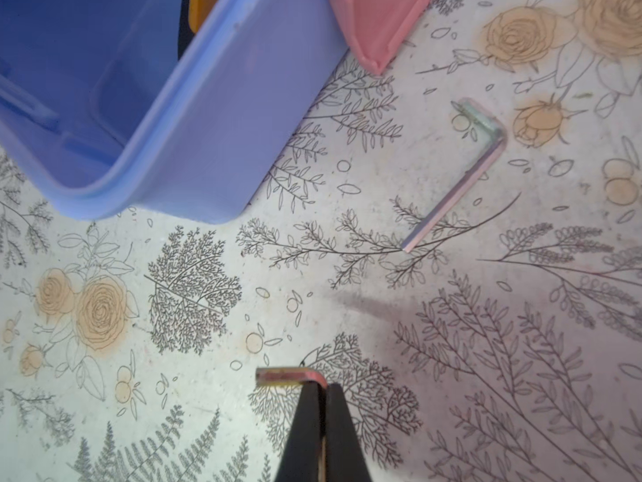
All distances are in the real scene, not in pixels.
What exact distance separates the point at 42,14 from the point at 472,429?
268 millimetres

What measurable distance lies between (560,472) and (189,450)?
0.513 feet

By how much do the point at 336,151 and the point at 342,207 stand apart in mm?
27

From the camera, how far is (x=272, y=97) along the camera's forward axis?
118 millimetres

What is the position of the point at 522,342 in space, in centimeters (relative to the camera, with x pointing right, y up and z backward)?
(7.8, -3.6, -11.5)

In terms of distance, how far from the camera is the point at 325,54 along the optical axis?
131 mm

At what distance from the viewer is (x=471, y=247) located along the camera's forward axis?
0.124m

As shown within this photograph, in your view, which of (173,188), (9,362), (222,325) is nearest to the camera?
(173,188)

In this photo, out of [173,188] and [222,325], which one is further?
[222,325]

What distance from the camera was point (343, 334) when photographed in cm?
13.4

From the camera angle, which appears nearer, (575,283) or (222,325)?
(575,283)

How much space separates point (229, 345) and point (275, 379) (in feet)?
0.199

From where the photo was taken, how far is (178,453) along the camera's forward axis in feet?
0.489

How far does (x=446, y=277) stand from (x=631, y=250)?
6.6cm

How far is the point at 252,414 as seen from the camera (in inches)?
5.56

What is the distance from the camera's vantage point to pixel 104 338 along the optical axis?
0.170 m

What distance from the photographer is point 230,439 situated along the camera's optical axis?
0.143 meters

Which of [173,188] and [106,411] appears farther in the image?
[106,411]

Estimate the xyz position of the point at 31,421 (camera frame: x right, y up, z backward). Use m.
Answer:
(-0.169, -0.098, -0.177)

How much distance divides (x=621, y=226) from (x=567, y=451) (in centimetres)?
8.0

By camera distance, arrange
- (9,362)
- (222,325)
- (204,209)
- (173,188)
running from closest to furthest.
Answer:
(173,188) → (204,209) → (222,325) → (9,362)

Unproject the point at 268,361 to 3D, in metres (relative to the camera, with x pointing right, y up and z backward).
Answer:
(-0.025, -0.053, -0.142)

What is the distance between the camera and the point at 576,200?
0.116 m
